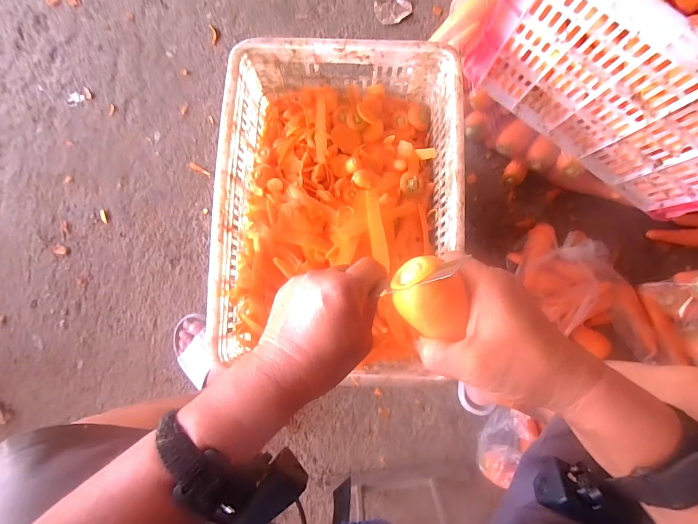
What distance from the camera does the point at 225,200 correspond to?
1.676ft

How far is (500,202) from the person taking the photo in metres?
0.79

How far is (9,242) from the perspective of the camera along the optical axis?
93.2cm

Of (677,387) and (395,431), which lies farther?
(395,431)

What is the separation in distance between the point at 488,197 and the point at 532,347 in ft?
2.08

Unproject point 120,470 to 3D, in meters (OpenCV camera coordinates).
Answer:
(-0.148, 0.135, 0.221)

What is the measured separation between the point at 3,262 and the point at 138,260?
453 mm

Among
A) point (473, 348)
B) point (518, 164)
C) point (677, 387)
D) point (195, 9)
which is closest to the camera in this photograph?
point (473, 348)

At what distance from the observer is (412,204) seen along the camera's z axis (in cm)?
59.2

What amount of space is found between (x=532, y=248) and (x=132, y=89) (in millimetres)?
1022

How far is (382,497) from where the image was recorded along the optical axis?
747mm

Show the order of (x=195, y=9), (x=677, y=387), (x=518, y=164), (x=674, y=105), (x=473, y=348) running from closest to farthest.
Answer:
(x=473, y=348) → (x=677, y=387) → (x=674, y=105) → (x=518, y=164) → (x=195, y=9)

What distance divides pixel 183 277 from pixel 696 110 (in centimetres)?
98.8

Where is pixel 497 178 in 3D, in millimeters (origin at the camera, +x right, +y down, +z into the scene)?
(344, -194, 790)

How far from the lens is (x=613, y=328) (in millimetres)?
703

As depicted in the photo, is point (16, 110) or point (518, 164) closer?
point (518, 164)

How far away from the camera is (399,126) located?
64.2 centimetres

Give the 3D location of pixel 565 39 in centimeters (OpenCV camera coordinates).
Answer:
(31.2, -32.1, 49.1)

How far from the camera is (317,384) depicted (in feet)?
0.81

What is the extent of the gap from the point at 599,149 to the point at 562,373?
572 millimetres

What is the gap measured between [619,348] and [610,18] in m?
0.60

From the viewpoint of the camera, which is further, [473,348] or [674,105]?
[674,105]

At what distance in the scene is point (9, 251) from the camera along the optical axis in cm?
93.2
